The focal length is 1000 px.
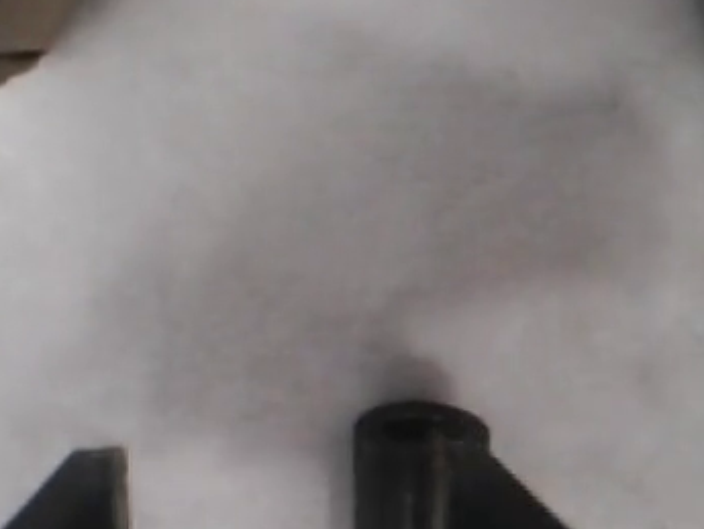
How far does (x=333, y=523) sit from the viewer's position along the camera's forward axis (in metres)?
0.159

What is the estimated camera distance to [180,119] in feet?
0.463

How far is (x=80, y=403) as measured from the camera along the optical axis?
0.148 m

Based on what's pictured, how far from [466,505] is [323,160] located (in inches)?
2.41

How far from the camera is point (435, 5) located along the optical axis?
0.143m

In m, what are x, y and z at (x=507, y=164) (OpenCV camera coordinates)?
(0.023, -0.015, 0.150)

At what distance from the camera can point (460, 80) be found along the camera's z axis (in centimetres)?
14.6

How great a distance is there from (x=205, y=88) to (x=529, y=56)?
0.153ft

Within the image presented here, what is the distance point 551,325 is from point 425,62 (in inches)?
1.75

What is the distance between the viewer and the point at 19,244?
0.142m

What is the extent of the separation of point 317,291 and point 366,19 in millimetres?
40

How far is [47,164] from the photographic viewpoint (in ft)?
0.458

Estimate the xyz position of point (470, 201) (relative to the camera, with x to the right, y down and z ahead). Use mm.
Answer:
(17, -9, 150)

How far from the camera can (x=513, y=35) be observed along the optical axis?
5.72 inches

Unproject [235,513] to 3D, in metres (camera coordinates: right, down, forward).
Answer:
(-0.018, 0.038, 0.156)

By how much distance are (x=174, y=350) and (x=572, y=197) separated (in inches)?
2.49

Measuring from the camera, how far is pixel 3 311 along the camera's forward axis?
0.143 meters

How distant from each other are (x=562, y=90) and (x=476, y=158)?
0.051 feet
